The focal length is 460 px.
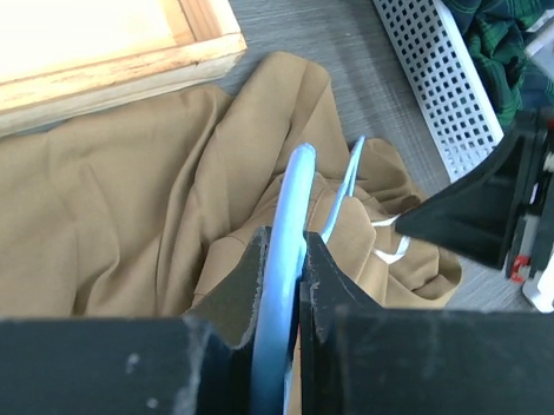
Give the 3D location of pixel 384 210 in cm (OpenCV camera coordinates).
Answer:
(9.4, 0.2, 40.0)

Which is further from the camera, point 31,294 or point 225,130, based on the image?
point 225,130

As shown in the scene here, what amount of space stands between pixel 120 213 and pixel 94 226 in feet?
0.069

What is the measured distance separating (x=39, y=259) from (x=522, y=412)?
30.3cm

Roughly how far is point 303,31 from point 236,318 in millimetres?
411

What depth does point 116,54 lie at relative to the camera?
1.151 ft

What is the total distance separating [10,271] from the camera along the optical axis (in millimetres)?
279

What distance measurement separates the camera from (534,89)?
49.8cm

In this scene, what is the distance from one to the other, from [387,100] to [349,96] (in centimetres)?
4.9

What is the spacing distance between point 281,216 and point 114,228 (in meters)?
0.246

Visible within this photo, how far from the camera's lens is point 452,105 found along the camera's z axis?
0.435 metres

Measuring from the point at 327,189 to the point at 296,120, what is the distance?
0.083 metres

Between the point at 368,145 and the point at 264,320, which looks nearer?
the point at 264,320

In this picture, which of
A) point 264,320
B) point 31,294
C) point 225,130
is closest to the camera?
point 264,320

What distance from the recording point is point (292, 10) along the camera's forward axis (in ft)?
1.450

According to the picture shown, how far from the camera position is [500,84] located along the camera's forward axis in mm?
449

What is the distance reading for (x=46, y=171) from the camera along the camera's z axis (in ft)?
1.010

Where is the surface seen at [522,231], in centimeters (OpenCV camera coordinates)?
(15.1, 1.5, 27.8)

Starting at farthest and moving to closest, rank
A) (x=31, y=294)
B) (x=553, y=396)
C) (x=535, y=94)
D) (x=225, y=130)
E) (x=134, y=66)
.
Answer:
(x=535, y=94)
(x=225, y=130)
(x=134, y=66)
(x=31, y=294)
(x=553, y=396)

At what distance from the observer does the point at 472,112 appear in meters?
0.413

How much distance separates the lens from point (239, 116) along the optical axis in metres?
0.366

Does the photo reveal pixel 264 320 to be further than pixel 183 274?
No

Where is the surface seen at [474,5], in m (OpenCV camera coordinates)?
(0.167, -0.171, 0.374)
